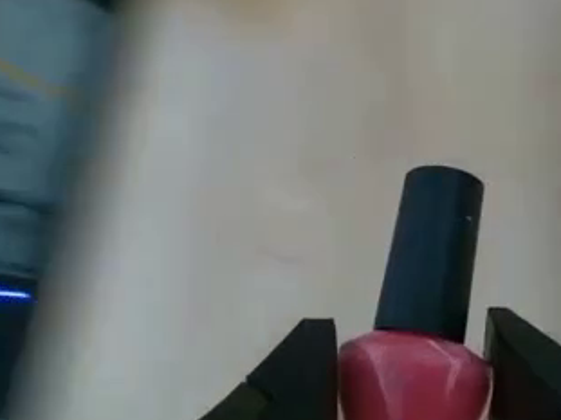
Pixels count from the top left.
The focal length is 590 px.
depth of the surface at 294,251
Give it in cm. -> I'd say 22.6 cm.
Is the surface at 55,354 less than 20 cm from the camera? Yes or no? -> no
Going by depth from the camera, is the surface at 556,318 the nearer one relative to the surface at 448,74? Yes or no? -> yes
Check if the surface at 11,91 is closer to camera than the surface at 471,82. Yes or no? -> no
the camera and the surface at 478,274 less than 33 cm apart? Yes or no? -> yes
